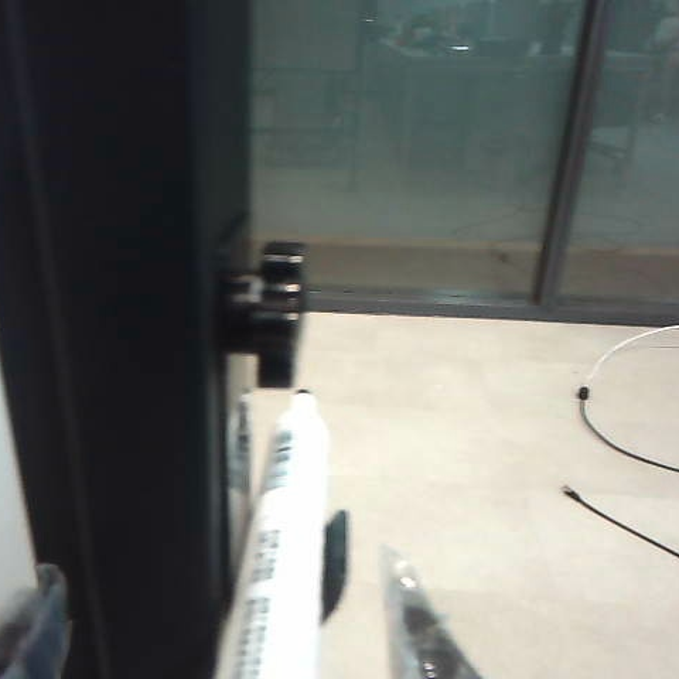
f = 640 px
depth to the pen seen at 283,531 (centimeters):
12
